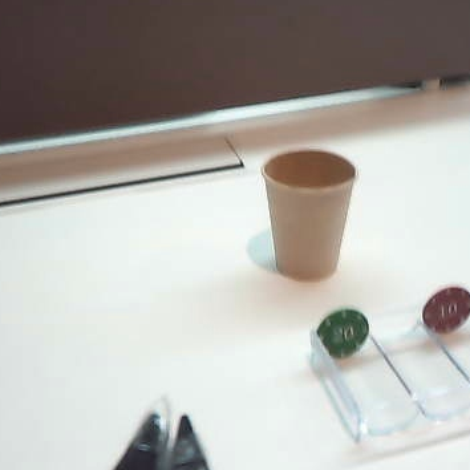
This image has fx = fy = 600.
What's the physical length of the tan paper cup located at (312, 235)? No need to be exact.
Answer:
Roughly 4 inches
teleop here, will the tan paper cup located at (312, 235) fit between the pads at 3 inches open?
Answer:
Yes
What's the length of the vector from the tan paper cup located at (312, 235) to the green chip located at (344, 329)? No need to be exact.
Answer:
Roughly 3 inches
